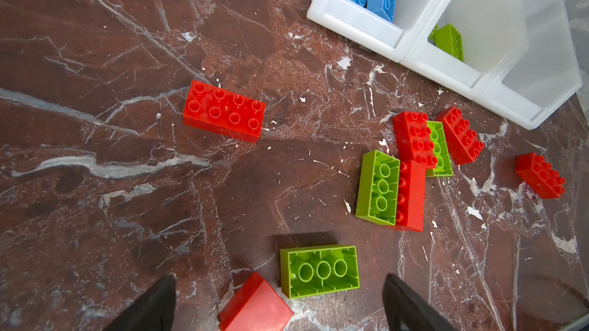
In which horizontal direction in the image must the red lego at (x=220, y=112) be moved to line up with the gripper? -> right
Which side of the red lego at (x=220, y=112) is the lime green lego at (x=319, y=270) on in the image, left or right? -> right
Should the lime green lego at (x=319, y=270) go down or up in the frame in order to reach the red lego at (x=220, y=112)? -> up
